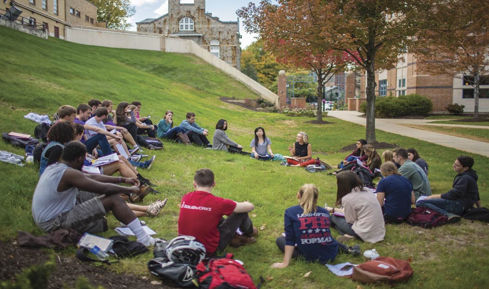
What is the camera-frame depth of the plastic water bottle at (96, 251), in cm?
475.4
